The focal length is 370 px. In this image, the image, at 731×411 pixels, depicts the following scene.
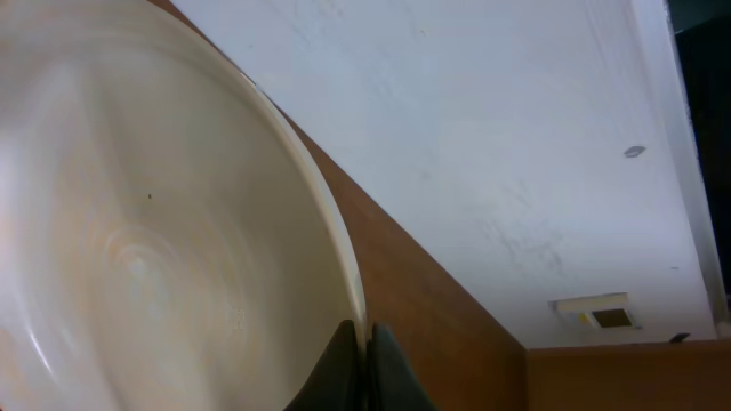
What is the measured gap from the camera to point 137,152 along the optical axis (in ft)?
0.355

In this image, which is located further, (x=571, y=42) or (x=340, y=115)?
(x=340, y=115)

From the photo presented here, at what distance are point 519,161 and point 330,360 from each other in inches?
18.71

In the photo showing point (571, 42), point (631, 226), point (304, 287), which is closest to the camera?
point (304, 287)

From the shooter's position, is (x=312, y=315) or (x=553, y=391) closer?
(x=312, y=315)

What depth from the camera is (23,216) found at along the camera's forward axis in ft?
0.370

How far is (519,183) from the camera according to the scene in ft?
1.692

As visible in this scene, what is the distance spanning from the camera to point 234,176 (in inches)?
4.03

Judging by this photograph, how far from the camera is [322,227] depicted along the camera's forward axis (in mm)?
98

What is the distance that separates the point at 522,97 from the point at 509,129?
0.045m

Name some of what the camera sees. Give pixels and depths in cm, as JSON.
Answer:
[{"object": "white plate", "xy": [149, 251], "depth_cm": 11.5}]

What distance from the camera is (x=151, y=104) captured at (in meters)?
0.103

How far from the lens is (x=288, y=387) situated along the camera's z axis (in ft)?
0.372

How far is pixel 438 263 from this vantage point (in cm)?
70.0

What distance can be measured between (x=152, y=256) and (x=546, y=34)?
0.398m

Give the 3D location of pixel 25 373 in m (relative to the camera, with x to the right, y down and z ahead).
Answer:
(-0.108, 0.055, 0.118)

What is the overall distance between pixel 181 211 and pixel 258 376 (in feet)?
0.183

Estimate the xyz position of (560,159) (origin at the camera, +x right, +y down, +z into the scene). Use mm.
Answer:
(254, -58, 472)
